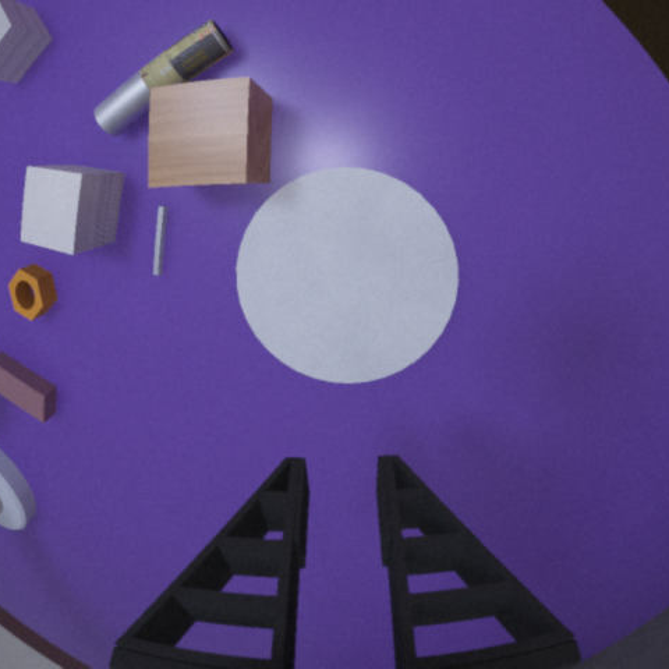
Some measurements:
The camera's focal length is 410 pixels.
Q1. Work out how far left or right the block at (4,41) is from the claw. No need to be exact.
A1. left by 6 inches

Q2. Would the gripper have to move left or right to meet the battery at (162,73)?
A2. left

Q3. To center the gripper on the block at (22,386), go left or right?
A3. left

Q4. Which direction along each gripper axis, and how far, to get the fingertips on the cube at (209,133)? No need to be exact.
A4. left by 2 inches, up by 4 inches and forward by 2 inches

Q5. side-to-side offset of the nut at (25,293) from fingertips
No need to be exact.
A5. left by 7 inches

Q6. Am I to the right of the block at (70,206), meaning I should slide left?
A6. yep

